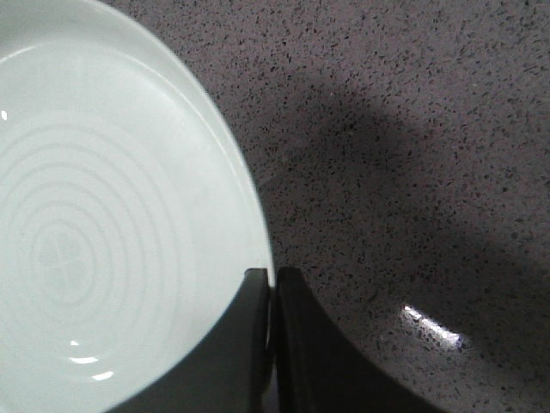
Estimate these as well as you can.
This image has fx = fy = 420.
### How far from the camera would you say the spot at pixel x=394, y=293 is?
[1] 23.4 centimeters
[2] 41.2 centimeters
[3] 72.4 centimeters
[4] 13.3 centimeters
[1] 23.4 centimeters

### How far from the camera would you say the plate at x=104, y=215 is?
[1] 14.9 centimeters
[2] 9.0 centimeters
[1] 14.9 centimeters

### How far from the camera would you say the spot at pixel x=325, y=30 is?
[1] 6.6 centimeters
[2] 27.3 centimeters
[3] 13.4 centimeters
[2] 27.3 centimeters

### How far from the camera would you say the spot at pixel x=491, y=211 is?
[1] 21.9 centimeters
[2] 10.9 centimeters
[1] 21.9 centimeters

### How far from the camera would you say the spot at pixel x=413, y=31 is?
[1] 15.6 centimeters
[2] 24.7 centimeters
[2] 24.7 centimeters

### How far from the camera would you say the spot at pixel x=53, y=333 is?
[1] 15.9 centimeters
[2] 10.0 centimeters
[1] 15.9 centimeters

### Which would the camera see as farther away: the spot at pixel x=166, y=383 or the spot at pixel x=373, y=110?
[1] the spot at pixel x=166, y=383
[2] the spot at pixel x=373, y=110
[2] the spot at pixel x=373, y=110

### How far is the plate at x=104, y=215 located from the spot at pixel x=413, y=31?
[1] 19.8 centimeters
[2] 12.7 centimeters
[1] 19.8 centimeters

